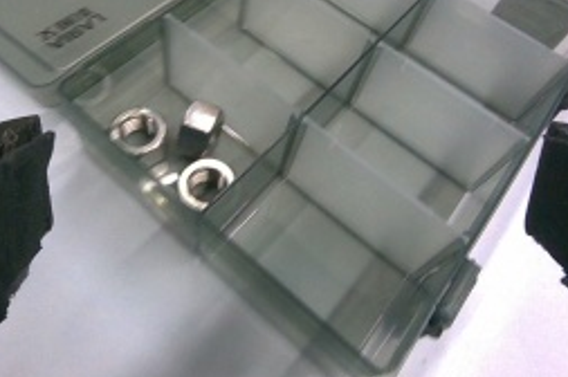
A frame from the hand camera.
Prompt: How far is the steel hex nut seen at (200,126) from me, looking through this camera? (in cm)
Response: 18.2

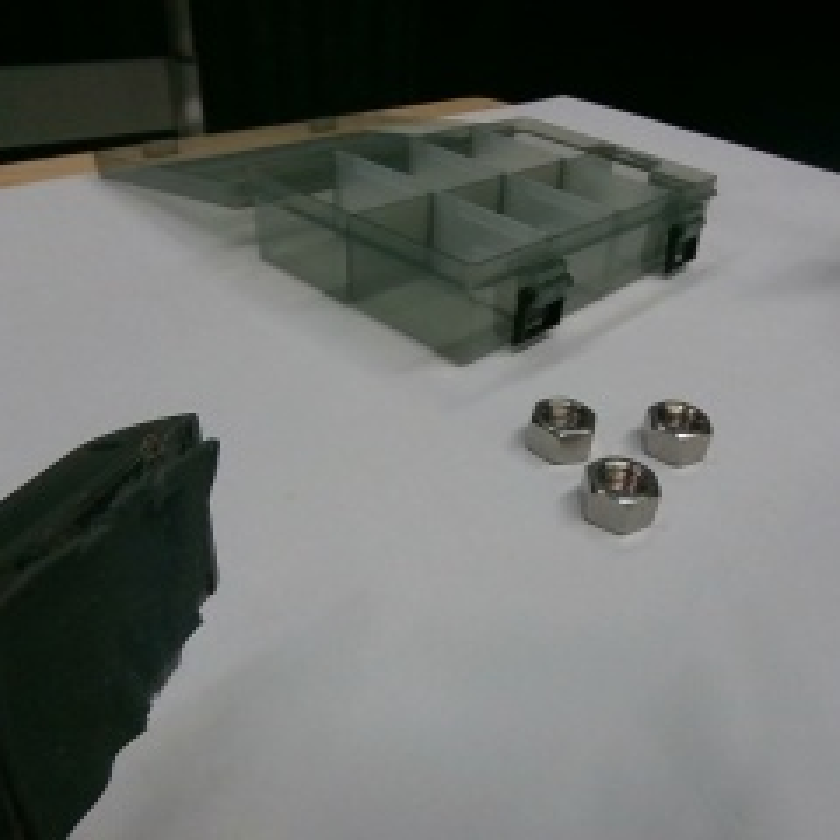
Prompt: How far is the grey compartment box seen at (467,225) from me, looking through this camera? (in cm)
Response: 31.8

